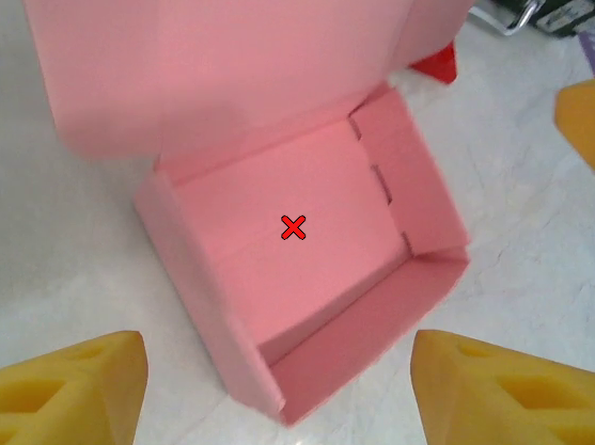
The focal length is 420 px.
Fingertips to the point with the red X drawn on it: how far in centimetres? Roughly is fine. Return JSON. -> {"answer_cm": 14}
